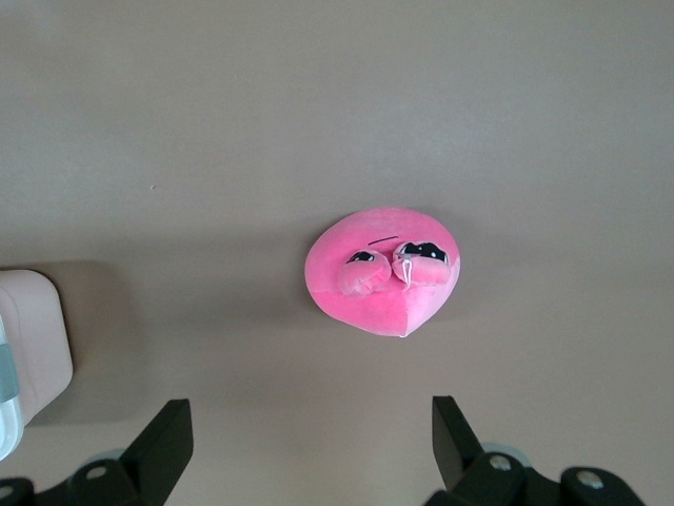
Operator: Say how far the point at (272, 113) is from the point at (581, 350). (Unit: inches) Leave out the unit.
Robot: 21.5
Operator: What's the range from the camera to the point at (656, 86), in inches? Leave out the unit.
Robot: 20.3
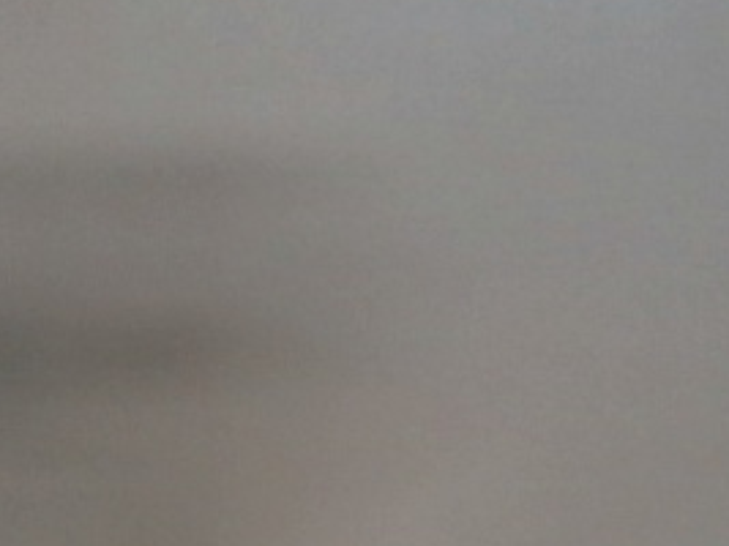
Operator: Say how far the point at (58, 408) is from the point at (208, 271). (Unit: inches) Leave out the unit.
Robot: 5.0
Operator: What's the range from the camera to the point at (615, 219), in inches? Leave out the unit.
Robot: 24.0
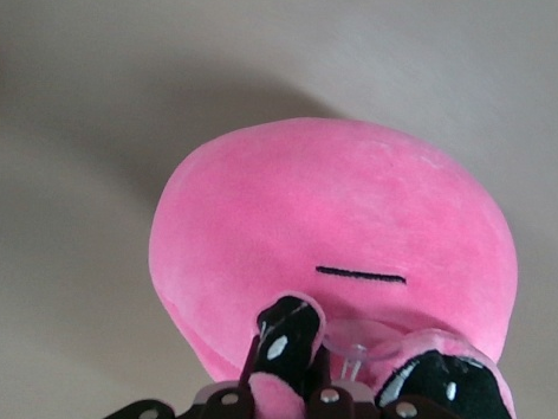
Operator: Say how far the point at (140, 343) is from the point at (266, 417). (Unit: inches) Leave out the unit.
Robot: 15.0
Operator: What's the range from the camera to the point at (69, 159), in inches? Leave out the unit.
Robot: 15.9
